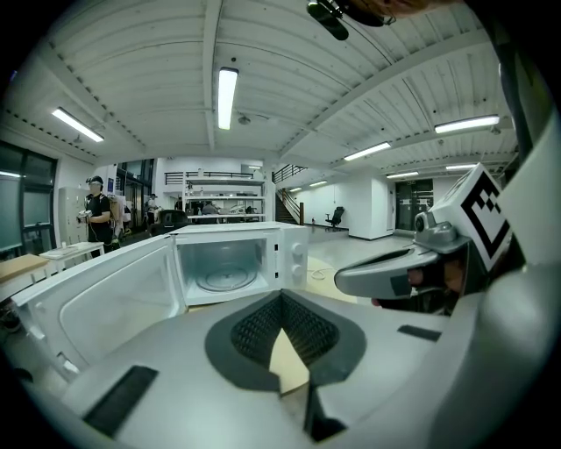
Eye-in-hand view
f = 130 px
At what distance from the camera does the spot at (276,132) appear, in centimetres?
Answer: Looks like 265.3 centimetres.
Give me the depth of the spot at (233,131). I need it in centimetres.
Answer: About 242.6 centimetres.
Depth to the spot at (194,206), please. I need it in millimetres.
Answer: I'd estimate 2977 millimetres.
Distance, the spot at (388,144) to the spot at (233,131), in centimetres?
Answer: 330.7 centimetres or so.
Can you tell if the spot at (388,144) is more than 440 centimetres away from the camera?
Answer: no
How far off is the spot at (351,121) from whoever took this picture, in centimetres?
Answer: The camera is 203.6 centimetres from the spot at (351,121).
